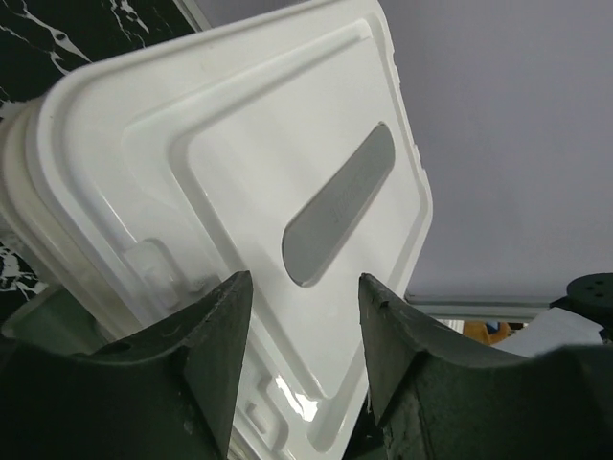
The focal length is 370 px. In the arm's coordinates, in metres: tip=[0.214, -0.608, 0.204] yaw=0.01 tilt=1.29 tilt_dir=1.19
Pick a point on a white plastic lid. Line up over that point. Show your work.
White plastic lid: at (243, 146)
Going straight down, the gripper lands at: (258, 284)
Offset right in the picture ≈ -0.014 m
Offset up in the picture ≈ 0.059 m
Picture right, in the arm's axes = (cos(yaw), sin(yaw)) = (cos(0.01), sin(0.01)) = (1.000, 0.010)
Picture up, in the arm's axes = (-sin(yaw), cos(yaw)) = (-0.010, 1.000)
Move = offset right × picture right + offset up × picture up = -0.014 × (1.000, 0.010) + 0.059 × (-0.010, 1.000) = (-0.015, 0.059) m
Target = tip + move = (0.214, -0.608) + (-0.015, 0.059) = (0.199, -0.549) m
Distance to move = √((-0.015)² + 0.059²) = 0.061 m
Lined up before moving (within 0.02 m)? 0.061 ≥ 0.02, so no
